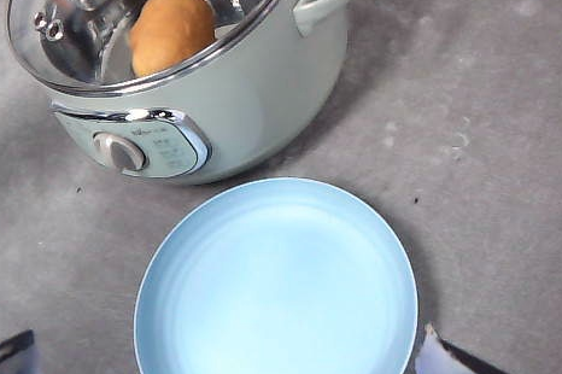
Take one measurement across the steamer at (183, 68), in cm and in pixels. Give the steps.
Physical span ~ 23.2 cm
Opposite edges: (25, 68), (340, 68)
Span in the image = 340 - 25 = 315 px
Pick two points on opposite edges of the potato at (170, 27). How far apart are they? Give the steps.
Physical span ~ 7.0 cm
Opposite edges: (129, 45), (212, 9)
Span in the image = sqrt((212 - 129)**2 + (45 - 9)**2) = 90 px
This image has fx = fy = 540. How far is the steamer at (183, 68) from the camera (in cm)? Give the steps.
Depth = focal length * physical span / span in the image = 540 * 23.2 / 315 = 39.8 cm
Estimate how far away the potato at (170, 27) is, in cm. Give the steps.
Depth = focal length * physical span / span in the image = 540 * 7.0 / 90 = 42.0 cm
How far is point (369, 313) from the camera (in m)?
0.367
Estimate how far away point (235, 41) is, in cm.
33.3
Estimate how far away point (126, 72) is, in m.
0.464
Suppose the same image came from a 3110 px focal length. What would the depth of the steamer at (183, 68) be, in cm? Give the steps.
Depth = focal length * physical span / span in the image = 3110 * 23.2 / 315 = 229.1 cm
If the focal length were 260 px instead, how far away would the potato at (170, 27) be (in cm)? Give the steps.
Depth = focal length * physical span / span in the image = 260 * 7.0 / 90 = 20.2 cm
